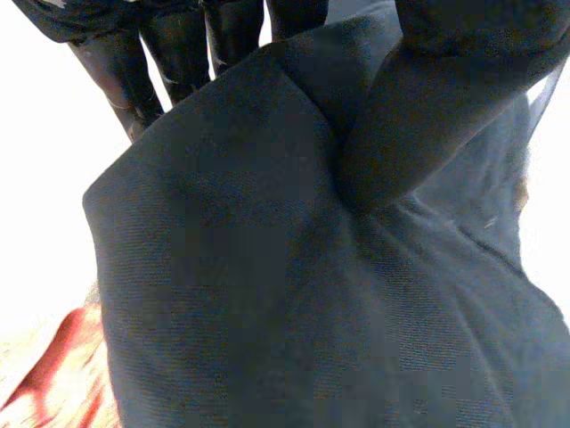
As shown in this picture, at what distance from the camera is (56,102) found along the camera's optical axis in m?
0.520

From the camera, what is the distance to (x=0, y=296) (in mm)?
317

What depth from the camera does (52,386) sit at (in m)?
0.234

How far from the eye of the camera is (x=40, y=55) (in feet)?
1.654

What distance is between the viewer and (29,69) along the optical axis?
499 millimetres

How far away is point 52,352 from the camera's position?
25.0 cm

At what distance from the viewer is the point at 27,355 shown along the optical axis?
0.245 m

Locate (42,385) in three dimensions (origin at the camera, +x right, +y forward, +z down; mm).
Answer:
(-163, 232, 113)

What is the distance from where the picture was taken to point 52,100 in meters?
0.518

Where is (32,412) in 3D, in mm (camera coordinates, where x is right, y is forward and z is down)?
(-154, 211, 119)

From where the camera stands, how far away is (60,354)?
0.838 ft
